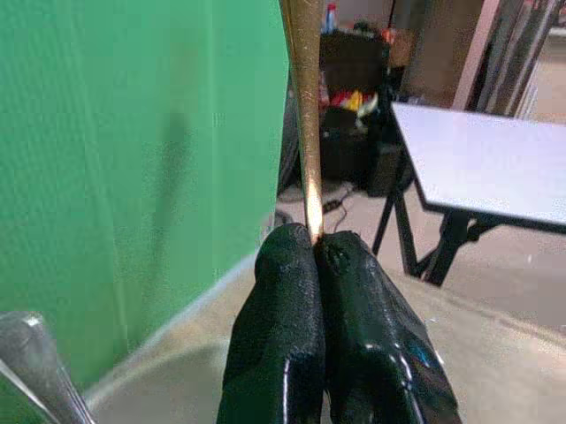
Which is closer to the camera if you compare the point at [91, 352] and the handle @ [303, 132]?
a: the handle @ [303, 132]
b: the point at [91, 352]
a
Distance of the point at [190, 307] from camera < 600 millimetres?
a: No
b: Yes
b
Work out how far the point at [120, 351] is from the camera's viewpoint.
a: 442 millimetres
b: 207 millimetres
b
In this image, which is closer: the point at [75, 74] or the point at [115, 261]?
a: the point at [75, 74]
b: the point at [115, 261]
a
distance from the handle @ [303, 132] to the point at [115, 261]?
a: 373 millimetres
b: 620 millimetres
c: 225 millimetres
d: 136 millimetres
d
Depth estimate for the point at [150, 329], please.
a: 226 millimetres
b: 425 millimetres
a
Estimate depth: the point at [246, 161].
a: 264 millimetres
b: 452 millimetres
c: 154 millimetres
a
